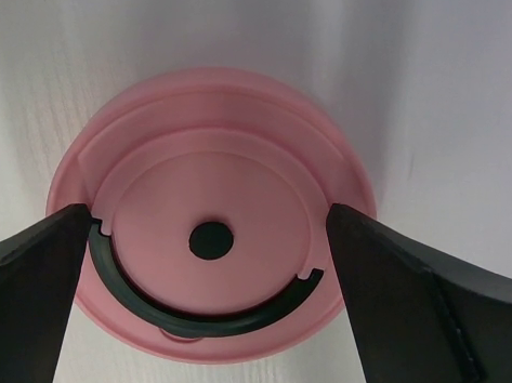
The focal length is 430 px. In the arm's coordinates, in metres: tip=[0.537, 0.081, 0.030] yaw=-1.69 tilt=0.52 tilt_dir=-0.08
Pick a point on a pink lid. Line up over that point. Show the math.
Pink lid: at (212, 171)
Where the gripper would land: (206, 210)
Offset right in the image ≈ 0.003 m
Offset up in the image ≈ 0.015 m
Image right, in the arm's axes = (cos(yaw), sin(yaw)) = (cos(-1.69), sin(-1.69)) = (-0.119, -0.993)
Image up, in the arm's axes = (-sin(yaw), cos(yaw)) = (0.993, -0.119)
Move = offset right × image right + offset up × image up = 0.003 × (-0.119, -0.993) + 0.015 × (0.993, -0.119) = (0.015, -0.005) m
Target = tip + move = (0.537, 0.081) + (0.015, -0.005) = (0.552, 0.076) m
Length of the move = √(0.015² + (-0.005)²) = 0.016 m
Already lined up (within 0.02 m)? 0.016 < 0.02, so yes
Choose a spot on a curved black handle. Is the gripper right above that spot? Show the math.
Curved black handle: at (183, 325)
Where the gripper would land: (206, 210)
Offset right in the image ≈ -0.009 m
Offset up in the image ≈ -0.050 m
Image right, in the arm's axes = (cos(yaw), sin(yaw)) = (cos(-1.69), sin(-1.69)) = (-0.119, -0.993)
Image up, in the arm's axes = (-sin(yaw), cos(yaw)) = (0.993, -0.119)
Move = offset right × image right + offset up × image up = -0.009 × (-0.119, -0.993) + (-0.050) × (0.993, -0.119) = (-0.049, 0.015) m
Target = tip + move = (0.537, 0.081) + (-0.049, 0.015) = (0.488, 0.096) m
Length of the move = √((-0.049)² + 0.015²) = 0.051 m
Lined up (within 0.02 m)? 0.051 ≥ 0.02, so no
